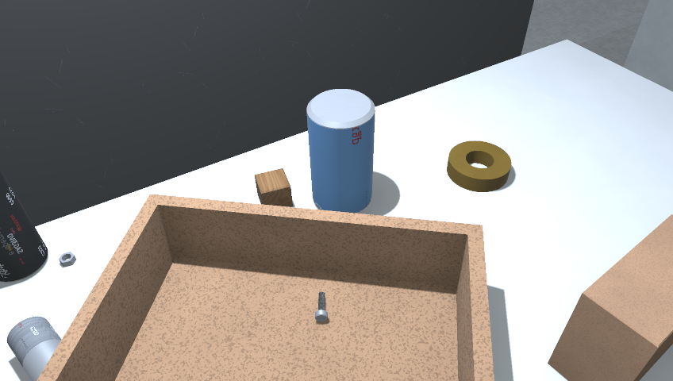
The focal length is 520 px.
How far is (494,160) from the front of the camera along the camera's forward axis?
59.5 cm

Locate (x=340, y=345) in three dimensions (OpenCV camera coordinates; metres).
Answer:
(0.004, 0.132, 0.443)

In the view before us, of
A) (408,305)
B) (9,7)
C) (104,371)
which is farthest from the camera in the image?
(9,7)

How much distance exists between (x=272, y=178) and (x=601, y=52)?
8.121ft

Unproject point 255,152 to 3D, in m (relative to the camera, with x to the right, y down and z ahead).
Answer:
(-0.100, -0.048, 0.646)

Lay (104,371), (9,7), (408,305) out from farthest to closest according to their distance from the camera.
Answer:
1. (9,7)
2. (408,305)
3. (104,371)

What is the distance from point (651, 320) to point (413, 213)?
10.11 inches

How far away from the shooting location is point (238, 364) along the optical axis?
43.2cm

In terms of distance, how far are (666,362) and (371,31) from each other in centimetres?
54.0

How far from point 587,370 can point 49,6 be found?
1.942 feet

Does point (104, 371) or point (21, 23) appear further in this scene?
point (21, 23)

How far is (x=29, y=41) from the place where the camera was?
53.5 centimetres

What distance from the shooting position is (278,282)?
0.493 meters

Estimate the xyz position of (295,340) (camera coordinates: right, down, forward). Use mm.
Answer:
(-35, 129, 447)

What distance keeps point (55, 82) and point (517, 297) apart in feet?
1.738

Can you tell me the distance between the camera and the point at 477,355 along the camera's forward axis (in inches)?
13.96

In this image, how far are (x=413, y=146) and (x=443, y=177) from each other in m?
0.065

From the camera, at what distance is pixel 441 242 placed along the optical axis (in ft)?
1.470

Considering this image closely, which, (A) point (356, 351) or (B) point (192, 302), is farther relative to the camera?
(B) point (192, 302)

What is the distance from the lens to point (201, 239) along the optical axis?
0.495 metres

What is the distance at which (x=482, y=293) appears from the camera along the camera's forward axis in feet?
1.288

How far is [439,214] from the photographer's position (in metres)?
0.560

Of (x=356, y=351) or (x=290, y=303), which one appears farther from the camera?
(x=290, y=303)
